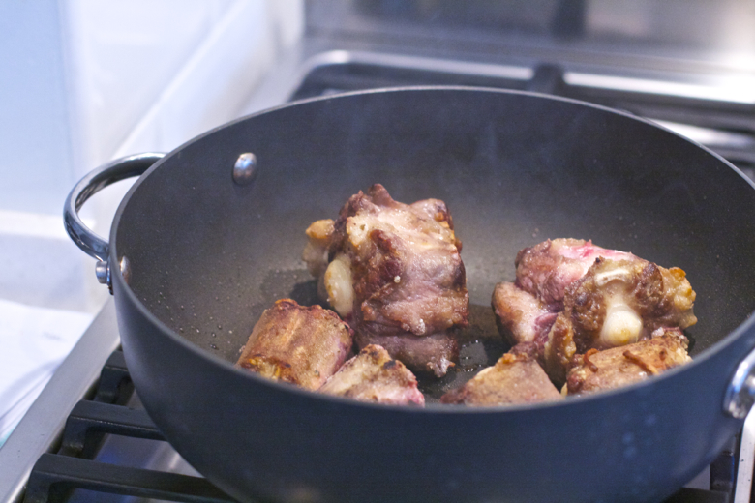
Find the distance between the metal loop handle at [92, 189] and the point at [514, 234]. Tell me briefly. About 24.3 cm apart.
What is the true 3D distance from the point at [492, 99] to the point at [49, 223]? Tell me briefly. Around 25.7 cm, point to point.
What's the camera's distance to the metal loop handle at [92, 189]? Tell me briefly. 48.9 cm or so.
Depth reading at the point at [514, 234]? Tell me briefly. Approximately 61.3 cm.
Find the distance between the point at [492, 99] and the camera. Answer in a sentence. It's 59.4 cm away.
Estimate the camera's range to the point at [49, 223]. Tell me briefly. About 60.4 cm.
